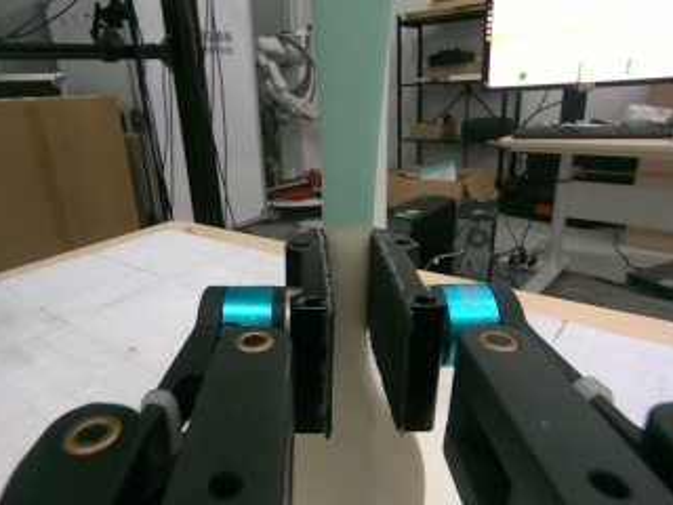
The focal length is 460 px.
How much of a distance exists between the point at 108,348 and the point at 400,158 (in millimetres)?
3170

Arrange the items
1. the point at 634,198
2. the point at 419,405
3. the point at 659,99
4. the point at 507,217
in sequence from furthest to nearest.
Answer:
1. the point at 507,217
2. the point at 659,99
3. the point at 634,198
4. the point at 419,405

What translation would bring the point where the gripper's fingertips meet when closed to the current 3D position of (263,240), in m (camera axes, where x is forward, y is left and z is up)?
(0.553, 0.107, 0.023)

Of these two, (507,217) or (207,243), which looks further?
(507,217)

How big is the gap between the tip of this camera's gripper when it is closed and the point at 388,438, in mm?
42

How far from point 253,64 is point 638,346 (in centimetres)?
254.9

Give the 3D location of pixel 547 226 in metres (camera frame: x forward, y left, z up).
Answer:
(2.703, -1.200, 0.150)

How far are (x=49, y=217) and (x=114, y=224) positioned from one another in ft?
0.91

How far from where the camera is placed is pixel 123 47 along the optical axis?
127.6 cm

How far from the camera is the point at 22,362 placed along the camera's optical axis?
1.226ft

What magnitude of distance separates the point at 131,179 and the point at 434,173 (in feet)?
5.54

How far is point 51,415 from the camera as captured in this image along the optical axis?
0.31 metres

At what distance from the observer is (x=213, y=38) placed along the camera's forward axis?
221.9 cm

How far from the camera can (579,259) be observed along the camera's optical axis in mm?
2199

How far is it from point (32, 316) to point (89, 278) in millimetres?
98

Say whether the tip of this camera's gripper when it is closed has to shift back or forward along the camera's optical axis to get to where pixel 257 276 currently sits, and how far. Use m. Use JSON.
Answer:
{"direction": "forward", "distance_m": 0.425}

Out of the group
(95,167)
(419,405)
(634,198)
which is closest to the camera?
(419,405)

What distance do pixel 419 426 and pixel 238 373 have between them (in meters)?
0.04

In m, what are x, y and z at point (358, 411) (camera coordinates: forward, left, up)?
(0.111, -0.005, -0.038)

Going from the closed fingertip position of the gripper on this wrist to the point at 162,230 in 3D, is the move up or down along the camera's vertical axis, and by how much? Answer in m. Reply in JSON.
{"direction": "up", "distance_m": 0.047}

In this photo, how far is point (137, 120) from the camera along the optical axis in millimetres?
2115

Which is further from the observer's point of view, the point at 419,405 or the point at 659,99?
the point at 659,99

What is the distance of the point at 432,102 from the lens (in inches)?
130.10

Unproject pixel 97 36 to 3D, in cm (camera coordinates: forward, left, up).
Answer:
(126.5, 69.1, 62.5)

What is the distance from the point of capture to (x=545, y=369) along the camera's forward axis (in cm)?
6.4

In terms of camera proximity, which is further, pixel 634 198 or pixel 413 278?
pixel 634 198

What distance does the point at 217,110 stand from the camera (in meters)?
2.32
